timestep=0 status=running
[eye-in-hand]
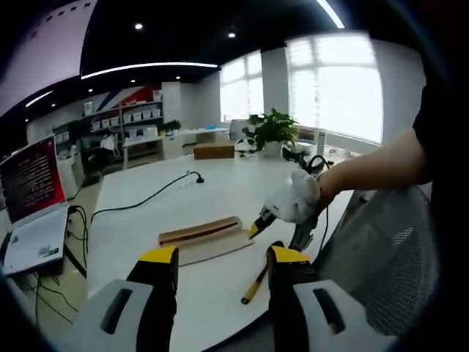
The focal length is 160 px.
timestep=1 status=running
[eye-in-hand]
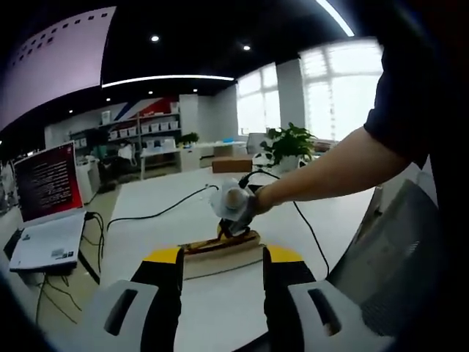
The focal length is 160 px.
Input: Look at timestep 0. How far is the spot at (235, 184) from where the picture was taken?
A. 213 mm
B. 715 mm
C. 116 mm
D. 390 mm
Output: B
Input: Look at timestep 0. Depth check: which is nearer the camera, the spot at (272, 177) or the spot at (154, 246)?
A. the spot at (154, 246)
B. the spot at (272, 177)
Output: A
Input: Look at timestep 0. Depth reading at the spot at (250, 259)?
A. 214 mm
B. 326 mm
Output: B
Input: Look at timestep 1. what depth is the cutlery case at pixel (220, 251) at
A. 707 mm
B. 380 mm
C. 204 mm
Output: B
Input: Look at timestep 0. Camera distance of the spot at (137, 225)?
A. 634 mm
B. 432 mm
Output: B
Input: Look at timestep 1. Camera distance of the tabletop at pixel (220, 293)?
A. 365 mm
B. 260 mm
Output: B
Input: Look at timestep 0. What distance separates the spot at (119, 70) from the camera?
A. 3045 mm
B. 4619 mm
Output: A
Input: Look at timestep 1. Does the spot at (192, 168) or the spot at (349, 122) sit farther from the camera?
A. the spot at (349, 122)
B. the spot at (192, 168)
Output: B
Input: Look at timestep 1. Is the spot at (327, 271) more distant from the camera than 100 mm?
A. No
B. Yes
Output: B
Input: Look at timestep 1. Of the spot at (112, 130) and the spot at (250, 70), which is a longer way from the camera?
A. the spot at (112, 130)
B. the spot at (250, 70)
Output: A
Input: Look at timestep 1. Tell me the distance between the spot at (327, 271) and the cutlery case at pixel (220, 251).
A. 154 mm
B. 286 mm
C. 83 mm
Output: B
